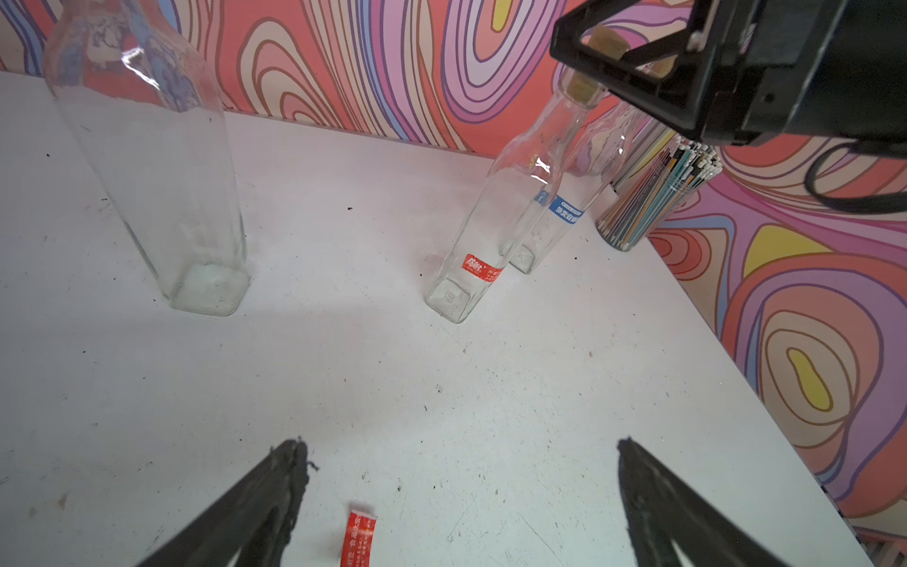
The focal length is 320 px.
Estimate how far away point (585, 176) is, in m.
0.352
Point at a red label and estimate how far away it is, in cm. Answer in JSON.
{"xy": [474, 264], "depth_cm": 29.8}
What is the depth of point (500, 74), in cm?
53.4
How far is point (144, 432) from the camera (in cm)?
22.3
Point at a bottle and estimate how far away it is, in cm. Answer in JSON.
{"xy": [524, 176], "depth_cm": 23.7}
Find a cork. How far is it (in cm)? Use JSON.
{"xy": [577, 93], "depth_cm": 20.0}
